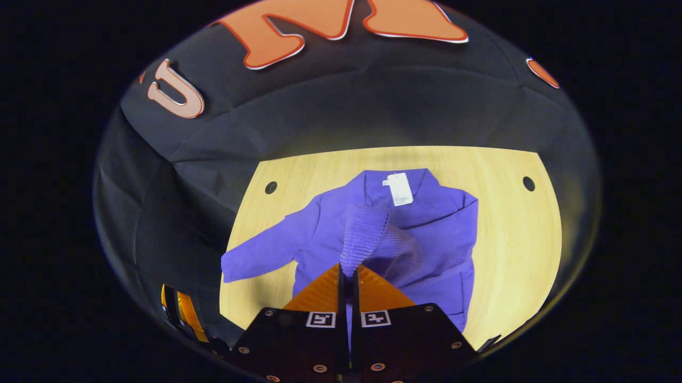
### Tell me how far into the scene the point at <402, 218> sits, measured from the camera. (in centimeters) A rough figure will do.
38

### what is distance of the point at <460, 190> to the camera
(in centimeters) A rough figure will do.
35

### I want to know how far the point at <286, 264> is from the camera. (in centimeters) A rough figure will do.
41

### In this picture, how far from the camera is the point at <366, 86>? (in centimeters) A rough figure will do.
25

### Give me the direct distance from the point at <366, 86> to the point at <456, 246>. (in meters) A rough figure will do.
0.40

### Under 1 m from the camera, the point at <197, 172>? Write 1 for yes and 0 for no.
1

